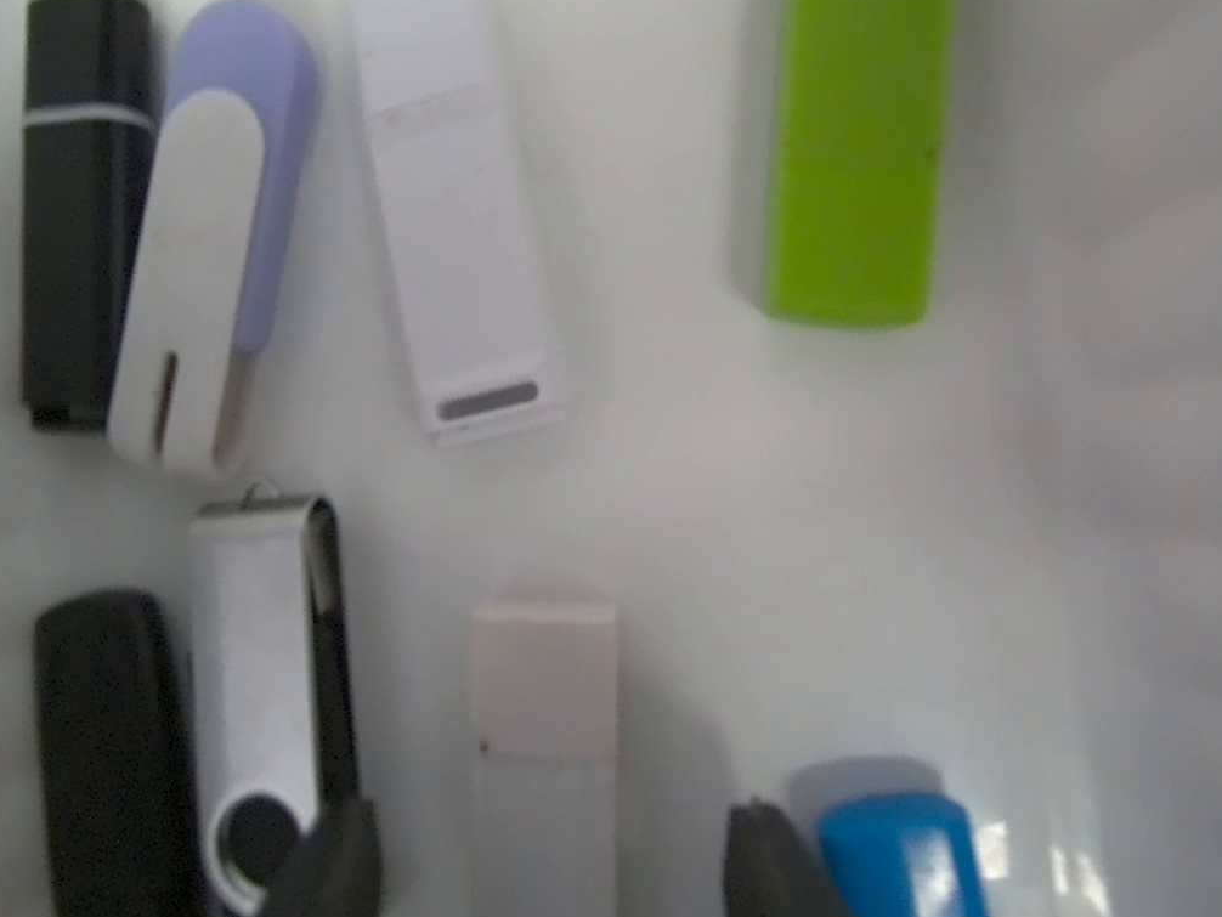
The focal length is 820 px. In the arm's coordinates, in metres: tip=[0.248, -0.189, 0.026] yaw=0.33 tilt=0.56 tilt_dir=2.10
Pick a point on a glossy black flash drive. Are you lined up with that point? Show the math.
Glossy black flash drive: at (114, 757)
Where the gripper would land: (564, 773)
Gap right in the image ≈ -0.059 m
Gap up in the image ≈ -0.001 m
Image right, in the arm's axes = (cos(yaw), sin(yaw)) = (cos(0.33), sin(0.33)) = (0.946, 0.324)
Image up, in the arm's axes = (-sin(yaw), cos(yaw)) = (-0.324, 0.946)
Move = gap right · image right + gap up · image up = -0.059 · (0.946, 0.324) + (-0.001) · (-0.324, 0.946) = (-0.055, -0.020) m
New position = tip + move = (0.248, -0.189) + (-0.055, -0.020) = (0.193, -0.209) m
Length of the move = √((-0.055)² + (-0.020)²) = 0.059 m
Lined up (within 0.02 m)? 0.059 ≥ 0.02, so no
